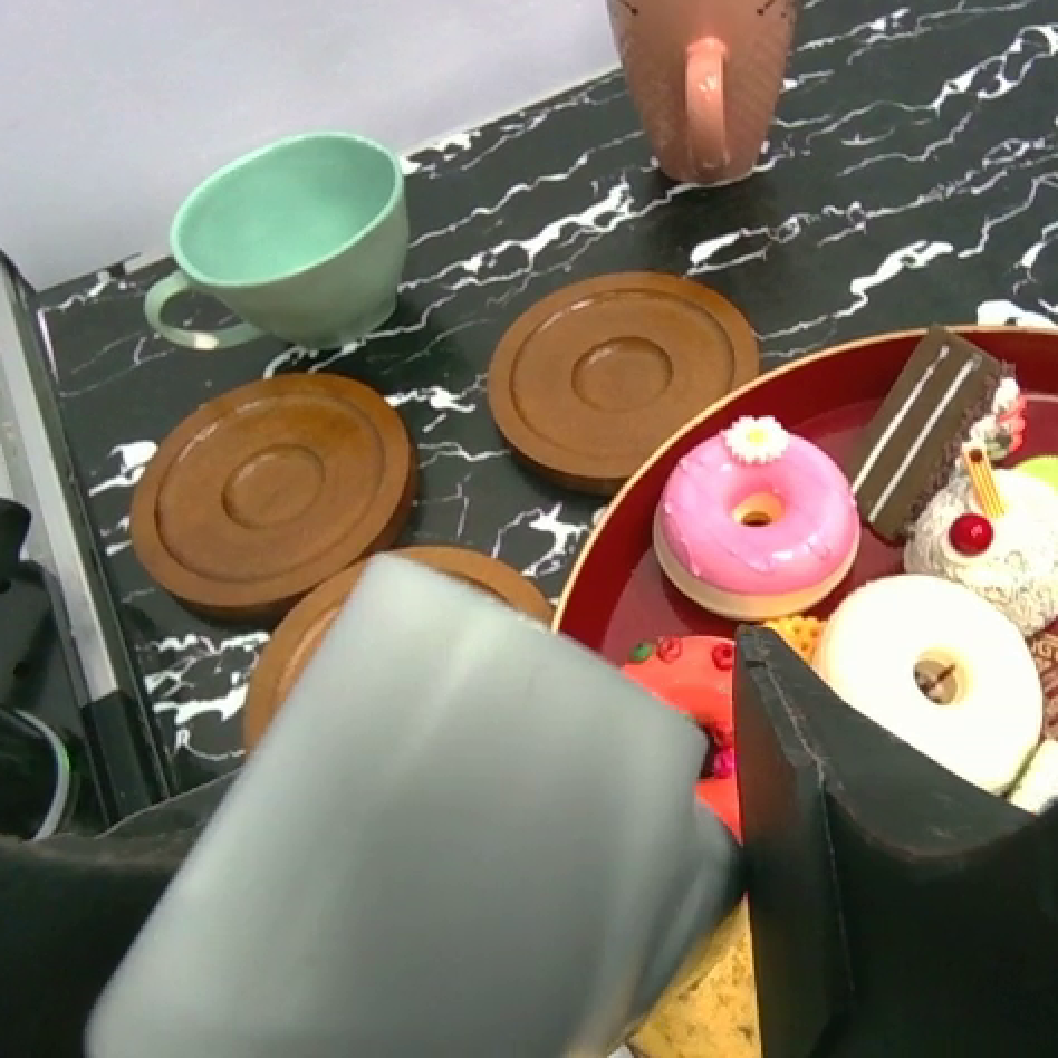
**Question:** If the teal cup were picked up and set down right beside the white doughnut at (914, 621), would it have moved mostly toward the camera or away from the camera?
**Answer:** toward the camera

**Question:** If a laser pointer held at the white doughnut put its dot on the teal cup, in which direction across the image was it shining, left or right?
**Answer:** left

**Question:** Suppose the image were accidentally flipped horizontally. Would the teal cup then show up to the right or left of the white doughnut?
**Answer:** right

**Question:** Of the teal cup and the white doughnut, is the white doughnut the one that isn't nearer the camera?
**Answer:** no

